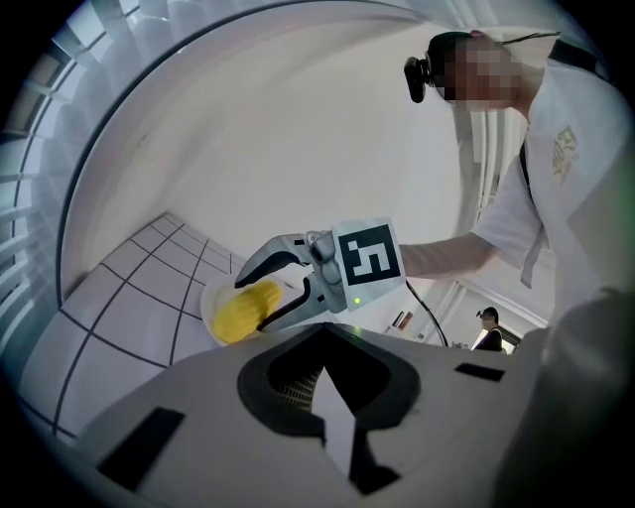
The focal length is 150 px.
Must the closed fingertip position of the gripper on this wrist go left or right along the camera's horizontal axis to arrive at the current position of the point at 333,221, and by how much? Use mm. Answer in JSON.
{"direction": "right", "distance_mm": 41}

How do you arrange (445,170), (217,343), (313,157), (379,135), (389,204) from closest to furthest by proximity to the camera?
1. (217,343)
2. (313,157)
3. (379,135)
4. (389,204)
5. (445,170)

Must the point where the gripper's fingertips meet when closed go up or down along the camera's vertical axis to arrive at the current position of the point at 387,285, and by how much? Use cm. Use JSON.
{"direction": "up", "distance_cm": 2.2}

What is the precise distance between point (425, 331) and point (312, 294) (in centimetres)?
259.7

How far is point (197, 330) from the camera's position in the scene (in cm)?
11.8

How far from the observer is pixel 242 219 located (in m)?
0.352

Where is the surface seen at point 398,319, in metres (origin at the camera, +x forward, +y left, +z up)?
(1.542, -0.913, -0.789)

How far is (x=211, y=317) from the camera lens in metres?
0.139

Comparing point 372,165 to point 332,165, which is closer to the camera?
point 332,165

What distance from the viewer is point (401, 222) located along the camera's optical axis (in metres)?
0.766

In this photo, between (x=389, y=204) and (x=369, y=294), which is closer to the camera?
(x=369, y=294)

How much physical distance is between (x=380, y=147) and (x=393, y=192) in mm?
221

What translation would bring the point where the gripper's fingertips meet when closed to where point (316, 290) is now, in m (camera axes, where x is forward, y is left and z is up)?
(0.063, 0.013, 0.009)

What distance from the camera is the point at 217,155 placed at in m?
0.262

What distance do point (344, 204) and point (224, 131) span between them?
41.1cm

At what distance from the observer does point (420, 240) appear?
1029 millimetres

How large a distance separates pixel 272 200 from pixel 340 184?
23.3cm

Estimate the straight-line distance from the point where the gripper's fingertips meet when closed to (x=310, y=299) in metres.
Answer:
0.064

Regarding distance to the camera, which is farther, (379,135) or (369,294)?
(379,135)

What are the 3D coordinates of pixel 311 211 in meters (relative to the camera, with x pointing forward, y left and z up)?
(0.448, 0.027, 0.124)

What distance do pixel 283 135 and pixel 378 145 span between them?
1.240ft

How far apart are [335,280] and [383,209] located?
0.590 metres

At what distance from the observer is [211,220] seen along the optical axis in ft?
1.019

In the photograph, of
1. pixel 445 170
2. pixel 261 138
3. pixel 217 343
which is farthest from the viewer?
pixel 445 170

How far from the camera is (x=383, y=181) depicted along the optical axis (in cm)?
56.8

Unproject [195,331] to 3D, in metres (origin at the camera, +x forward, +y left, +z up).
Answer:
(0.115, 0.125, -0.080)

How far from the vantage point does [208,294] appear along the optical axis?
16.1 cm
